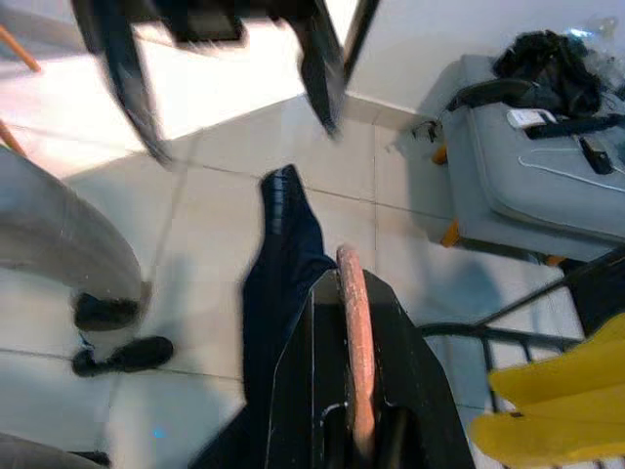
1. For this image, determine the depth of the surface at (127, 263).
49.1cm
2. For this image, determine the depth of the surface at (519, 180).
84.2cm
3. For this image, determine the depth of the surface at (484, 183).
87.0cm
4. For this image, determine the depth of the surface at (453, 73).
114.9cm
